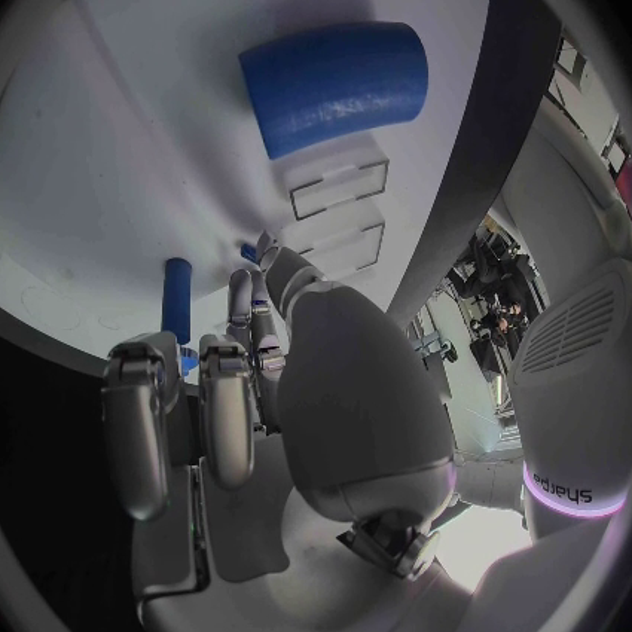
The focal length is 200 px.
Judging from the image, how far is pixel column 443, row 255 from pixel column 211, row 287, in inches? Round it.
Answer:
11 in
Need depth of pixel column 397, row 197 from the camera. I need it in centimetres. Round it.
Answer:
13 cm
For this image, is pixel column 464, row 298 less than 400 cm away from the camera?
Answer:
Yep
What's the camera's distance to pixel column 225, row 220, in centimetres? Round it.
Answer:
10 cm
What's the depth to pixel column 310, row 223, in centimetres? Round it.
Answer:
12 cm
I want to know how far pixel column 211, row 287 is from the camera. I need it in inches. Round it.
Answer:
5 in
